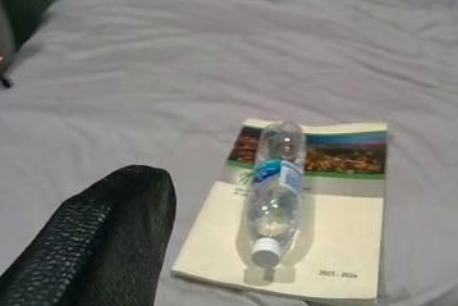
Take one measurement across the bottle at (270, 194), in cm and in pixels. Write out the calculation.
Actual size ≈ 5.1 cm
Opposite edges: (249, 192), (299, 197)
Size in pixels = √((299 − 249)² + (197 − 192)²) = 50 px
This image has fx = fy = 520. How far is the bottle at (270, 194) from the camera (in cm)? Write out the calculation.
Depth = focal length × actual size ÷ size in pixels = 520 × 5.1 ÷ 50 = 53.0 cm
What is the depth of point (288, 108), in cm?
73.8
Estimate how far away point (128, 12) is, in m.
1.029
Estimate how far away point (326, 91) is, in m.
0.782
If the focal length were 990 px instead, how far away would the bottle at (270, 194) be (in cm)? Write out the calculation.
Depth = focal length × actual size ÷ size in pixels = 990 × 5.1 ÷ 50 = 101.0 cm
